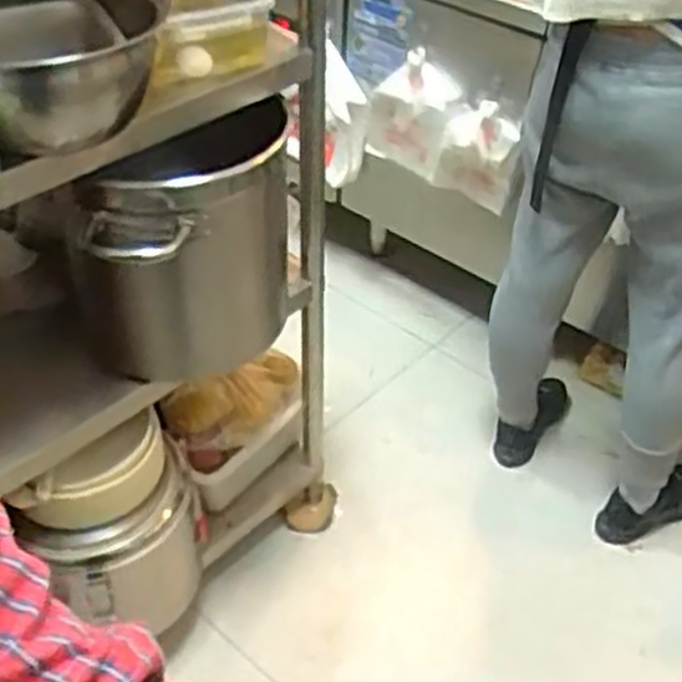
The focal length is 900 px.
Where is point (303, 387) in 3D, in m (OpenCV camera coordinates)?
(-0.067, 0.081, 1.615)

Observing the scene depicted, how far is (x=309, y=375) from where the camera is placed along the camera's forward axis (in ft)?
5.233

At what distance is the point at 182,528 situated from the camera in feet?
4.676

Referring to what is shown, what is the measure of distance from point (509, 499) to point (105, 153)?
1133 mm

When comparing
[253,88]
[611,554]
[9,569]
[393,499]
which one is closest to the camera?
[9,569]

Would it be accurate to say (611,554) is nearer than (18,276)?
No

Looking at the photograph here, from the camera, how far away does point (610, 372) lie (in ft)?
6.567

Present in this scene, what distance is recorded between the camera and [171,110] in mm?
1050

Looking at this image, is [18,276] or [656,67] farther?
[18,276]

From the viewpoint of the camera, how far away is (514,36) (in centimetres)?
161.8

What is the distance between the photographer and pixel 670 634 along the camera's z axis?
157.0cm

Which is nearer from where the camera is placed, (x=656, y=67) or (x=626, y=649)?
(x=656, y=67)

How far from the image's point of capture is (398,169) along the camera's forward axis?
2.006 meters

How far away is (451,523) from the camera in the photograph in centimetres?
182.6

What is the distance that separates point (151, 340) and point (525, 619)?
2.812 ft

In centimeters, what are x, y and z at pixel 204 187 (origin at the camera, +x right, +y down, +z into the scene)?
(-15.6, -17.7, 102.7)

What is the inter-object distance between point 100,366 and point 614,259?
98.8 centimetres

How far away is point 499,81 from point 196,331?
0.864 meters

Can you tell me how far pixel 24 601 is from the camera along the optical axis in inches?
14.35

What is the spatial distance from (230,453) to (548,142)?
2.382 feet

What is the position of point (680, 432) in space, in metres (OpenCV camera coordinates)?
(0.578, 0.154, 1.530)

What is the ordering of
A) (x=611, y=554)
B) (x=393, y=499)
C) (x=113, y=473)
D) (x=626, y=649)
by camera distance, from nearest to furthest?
(x=113, y=473), (x=626, y=649), (x=611, y=554), (x=393, y=499)

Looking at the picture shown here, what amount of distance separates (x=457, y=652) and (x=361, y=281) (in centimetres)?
101.7
